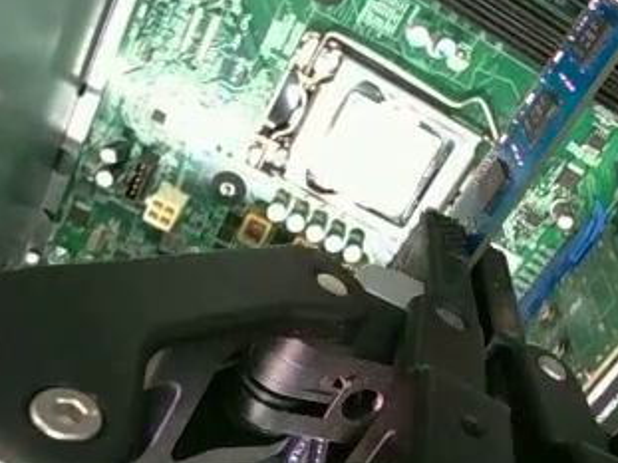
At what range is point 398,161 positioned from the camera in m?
0.260

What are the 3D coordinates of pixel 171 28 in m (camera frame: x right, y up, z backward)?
(-0.042, 0.063, -0.261)

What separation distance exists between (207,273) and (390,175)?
163mm

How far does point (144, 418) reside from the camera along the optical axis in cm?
8.0

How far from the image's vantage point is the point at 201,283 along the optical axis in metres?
0.104

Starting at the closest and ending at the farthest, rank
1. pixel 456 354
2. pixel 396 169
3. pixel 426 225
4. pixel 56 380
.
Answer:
pixel 56 380 < pixel 456 354 < pixel 426 225 < pixel 396 169

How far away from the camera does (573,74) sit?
0.154 m

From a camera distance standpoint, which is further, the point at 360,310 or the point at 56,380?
the point at 360,310

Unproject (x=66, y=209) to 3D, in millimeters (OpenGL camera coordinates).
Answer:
(-85, 7, -292)

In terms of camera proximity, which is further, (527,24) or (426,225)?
(527,24)

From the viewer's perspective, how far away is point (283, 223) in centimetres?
27.8

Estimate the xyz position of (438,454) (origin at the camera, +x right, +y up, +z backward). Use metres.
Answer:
(0.014, -0.024, -0.084)

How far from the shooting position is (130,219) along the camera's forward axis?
28.9 centimetres

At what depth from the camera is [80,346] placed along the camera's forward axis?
84 millimetres

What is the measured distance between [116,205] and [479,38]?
0.449ft

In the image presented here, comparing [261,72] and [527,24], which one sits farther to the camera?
[261,72]

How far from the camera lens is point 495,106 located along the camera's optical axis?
0.831 feet

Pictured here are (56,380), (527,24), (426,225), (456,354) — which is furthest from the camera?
(527,24)

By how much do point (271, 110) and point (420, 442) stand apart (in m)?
0.189

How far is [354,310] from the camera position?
117 millimetres

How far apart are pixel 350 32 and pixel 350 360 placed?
6.30 inches

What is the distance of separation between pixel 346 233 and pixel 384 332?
15.4 cm

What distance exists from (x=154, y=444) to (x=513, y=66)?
0.620 feet
